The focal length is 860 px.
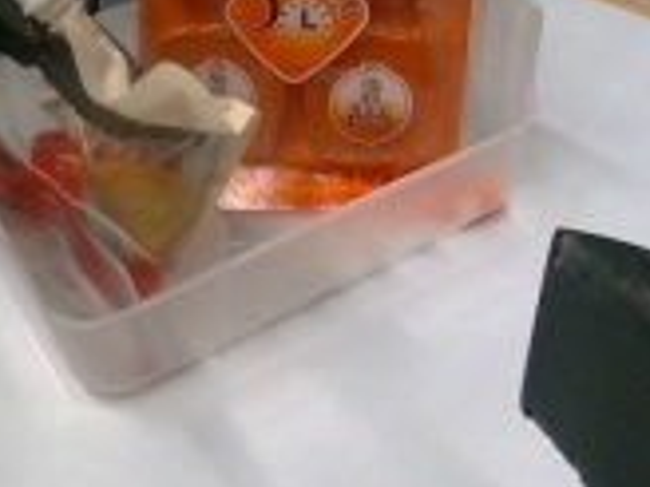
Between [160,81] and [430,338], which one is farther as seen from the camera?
[430,338]

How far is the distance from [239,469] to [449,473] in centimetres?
7.1

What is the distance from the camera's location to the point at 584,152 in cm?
44.4

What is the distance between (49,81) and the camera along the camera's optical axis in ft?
0.97

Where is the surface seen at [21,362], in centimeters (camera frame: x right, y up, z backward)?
(-12.6, -5.0, -34.6)

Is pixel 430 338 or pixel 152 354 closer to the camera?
pixel 152 354

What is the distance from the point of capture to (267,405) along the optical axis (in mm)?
329

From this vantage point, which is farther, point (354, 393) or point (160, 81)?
point (354, 393)

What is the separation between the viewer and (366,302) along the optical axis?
0.37 metres

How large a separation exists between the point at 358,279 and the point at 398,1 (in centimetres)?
11.8

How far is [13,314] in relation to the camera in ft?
1.21

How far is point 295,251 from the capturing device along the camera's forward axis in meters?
0.33

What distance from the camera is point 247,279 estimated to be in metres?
0.32

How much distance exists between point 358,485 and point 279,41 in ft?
0.63

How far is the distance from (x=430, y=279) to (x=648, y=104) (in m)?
0.17

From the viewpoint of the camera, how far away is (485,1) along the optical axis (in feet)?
1.27

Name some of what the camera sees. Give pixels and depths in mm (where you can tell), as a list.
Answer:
- pouch (140, 188): 293 mm
- clear plastic bin (346, 251)

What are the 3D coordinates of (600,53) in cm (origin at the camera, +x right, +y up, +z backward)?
(14.6, 10.4, -51.3)
